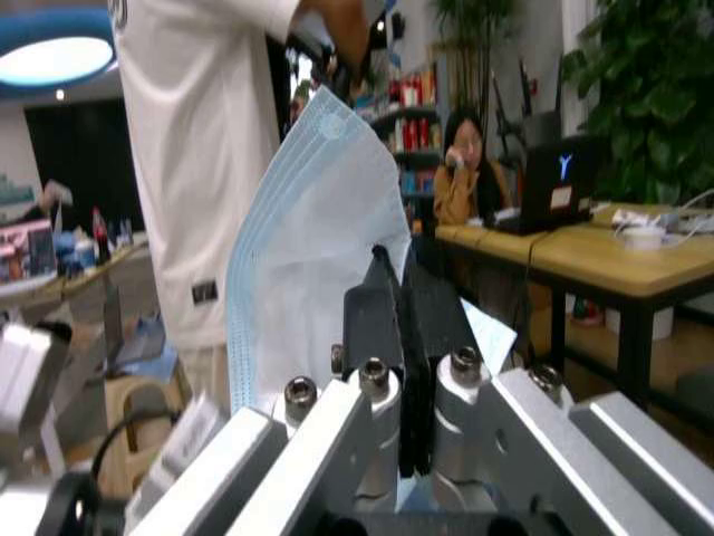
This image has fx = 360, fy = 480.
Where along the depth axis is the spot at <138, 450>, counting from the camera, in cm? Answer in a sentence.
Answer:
The spot at <138, 450> is at a depth of 168.4 cm.
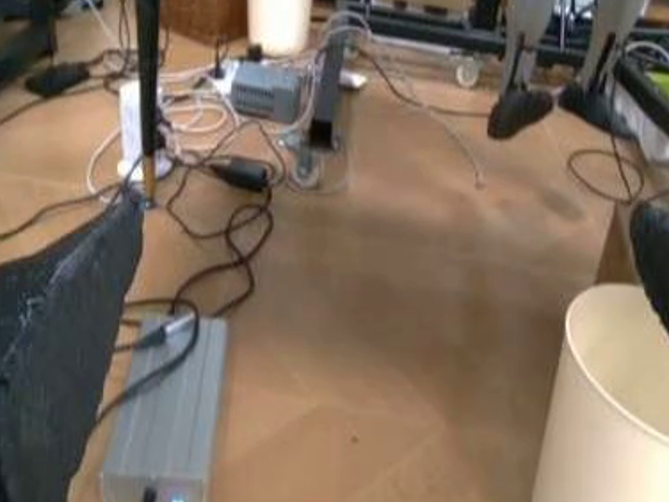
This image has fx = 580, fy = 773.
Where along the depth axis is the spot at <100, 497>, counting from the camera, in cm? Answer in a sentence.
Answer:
The spot at <100, 497> is at a depth of 75.4 cm.
